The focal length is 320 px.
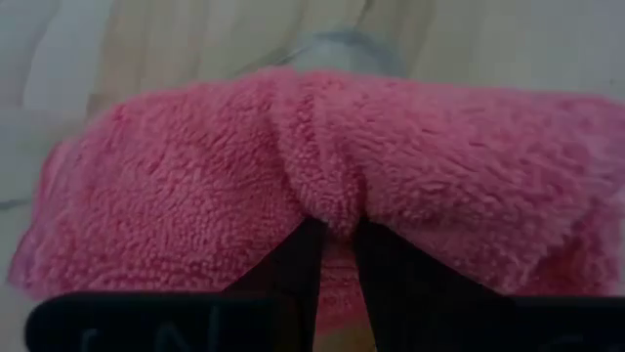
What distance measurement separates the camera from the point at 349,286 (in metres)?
0.106

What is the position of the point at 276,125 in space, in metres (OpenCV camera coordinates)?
(-0.012, -0.017, 0.097)

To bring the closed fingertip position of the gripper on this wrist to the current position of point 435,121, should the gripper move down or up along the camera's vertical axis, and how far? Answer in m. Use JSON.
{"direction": "up", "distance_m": 0.036}

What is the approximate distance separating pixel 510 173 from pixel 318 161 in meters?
0.054

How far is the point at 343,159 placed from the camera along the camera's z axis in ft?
0.312

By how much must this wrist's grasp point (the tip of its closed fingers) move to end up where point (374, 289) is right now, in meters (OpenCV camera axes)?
(0.006, 0.010, -0.026)

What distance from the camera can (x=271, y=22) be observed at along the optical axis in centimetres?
11.7

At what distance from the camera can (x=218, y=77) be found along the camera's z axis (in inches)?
4.62

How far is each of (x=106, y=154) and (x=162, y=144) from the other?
0.018 meters

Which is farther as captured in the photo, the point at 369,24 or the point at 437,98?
the point at 369,24

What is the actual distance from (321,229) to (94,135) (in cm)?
7.9

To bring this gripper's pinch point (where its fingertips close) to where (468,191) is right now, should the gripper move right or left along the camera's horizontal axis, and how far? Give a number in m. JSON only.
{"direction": "right", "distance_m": 0.033}

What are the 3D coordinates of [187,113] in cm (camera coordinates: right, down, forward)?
(-4.0, -2.1, 10.0)

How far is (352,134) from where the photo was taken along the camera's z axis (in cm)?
9.4

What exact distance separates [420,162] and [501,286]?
0.048 m

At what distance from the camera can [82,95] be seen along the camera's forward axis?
11.5 centimetres

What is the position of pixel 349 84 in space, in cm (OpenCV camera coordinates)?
(1.1, -3.0, 10.0)

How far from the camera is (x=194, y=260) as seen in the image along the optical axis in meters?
0.099

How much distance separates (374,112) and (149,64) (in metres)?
0.084

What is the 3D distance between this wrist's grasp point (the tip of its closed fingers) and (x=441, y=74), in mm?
73

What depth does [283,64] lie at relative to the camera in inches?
4.66

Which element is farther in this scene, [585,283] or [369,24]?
[369,24]

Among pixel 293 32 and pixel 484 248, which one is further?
pixel 293 32

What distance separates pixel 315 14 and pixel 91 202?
0.101m

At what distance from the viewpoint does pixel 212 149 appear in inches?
3.89
